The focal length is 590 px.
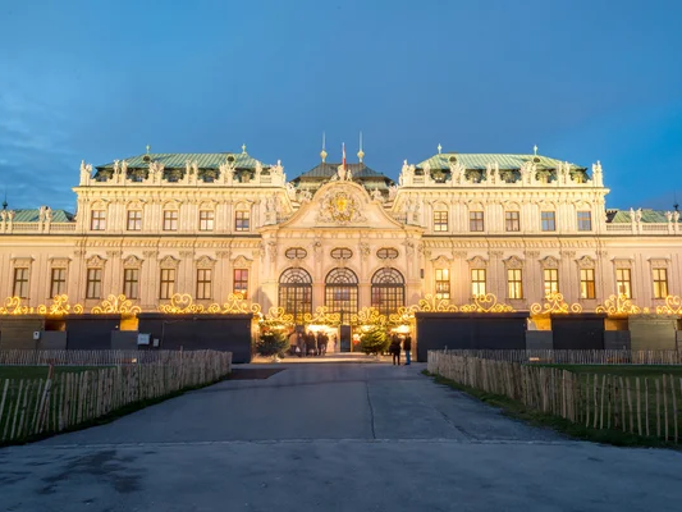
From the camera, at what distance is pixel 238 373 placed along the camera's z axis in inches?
1147

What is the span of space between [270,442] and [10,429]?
568 centimetres

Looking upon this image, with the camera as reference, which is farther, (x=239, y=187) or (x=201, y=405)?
(x=239, y=187)

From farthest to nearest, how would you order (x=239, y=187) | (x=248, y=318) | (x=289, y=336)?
1. (x=239, y=187)
2. (x=289, y=336)
3. (x=248, y=318)

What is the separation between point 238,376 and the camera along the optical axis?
2684 centimetres

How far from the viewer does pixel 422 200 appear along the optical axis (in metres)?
55.9

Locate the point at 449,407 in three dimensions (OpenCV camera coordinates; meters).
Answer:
(3.00, 4.18, 16.21)

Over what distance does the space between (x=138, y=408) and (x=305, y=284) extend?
1403 inches

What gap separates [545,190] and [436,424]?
47.2m

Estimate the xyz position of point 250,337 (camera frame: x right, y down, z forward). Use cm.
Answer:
(-591, 529, 3827)

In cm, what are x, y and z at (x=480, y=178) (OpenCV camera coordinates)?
(1379, -765, 5817)

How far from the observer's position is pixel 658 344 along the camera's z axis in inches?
1651

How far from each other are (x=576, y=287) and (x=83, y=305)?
45.6m

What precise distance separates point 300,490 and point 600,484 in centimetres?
395

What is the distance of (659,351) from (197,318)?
96.2ft

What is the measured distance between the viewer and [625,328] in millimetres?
44868

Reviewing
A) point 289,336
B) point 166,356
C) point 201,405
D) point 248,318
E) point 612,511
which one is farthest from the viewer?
point 289,336

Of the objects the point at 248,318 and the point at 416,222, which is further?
the point at 416,222

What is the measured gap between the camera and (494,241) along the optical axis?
55266 millimetres

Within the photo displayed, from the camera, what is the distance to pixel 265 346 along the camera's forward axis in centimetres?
4115

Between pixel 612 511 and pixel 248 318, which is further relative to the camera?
pixel 248 318

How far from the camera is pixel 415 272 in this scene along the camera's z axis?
170 ft

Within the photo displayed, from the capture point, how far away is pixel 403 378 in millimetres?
26144
